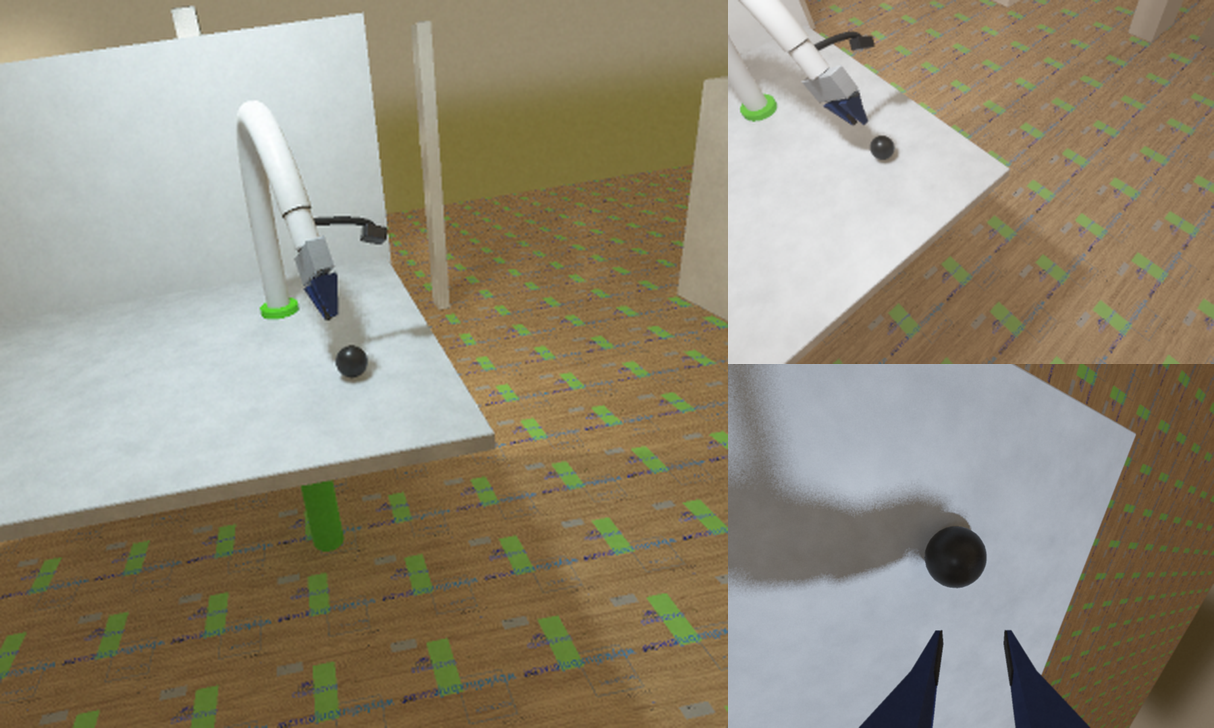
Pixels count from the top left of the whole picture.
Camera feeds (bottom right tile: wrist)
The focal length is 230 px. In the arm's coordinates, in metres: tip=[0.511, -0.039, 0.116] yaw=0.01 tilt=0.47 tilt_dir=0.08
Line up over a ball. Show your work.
Ball: pixel (955, 557)
Where the gripper would land: (934, 580)
Error right in the picture ≈ 0.013 m
Error up in the picture ≈ 0.029 m
Picture right, in the arm's axes = (cos(yaw), sin(yaw)) = (cos(0.01), sin(0.01)) = (1.000, 0.010)
Picture up, in the arm's axes = (-sin(yaw), cos(yaw)) = (-0.010, 1.000)
Move = error right · picture right + error up · picture up = 0.013 · (1.000, 0.010) + 0.029 · (-0.010, 1.000) = (0.013, 0.029) m
Goal = tip + move = (0.511, -0.039) + (0.013, 0.029) = (0.524, -0.010) m
Distance to move = √(0.013² + 0.029²) = 0.032 m
Already lined up (within 0.02 m)? 0.032 ≥ 0.02, so no
